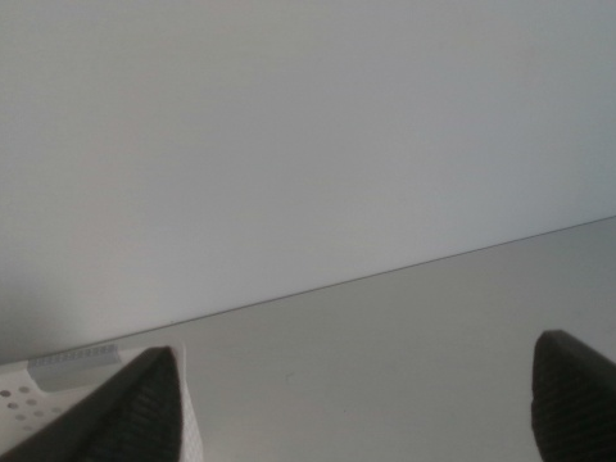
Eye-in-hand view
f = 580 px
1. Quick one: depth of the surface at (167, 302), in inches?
Estimated at 27.2 inches.
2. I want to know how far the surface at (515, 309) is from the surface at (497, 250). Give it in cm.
~10.5 centimeters
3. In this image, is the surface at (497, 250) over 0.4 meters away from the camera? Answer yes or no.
yes
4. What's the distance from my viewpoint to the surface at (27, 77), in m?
About 0.502 meters from the camera.
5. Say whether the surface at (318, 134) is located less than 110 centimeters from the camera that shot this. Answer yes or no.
yes
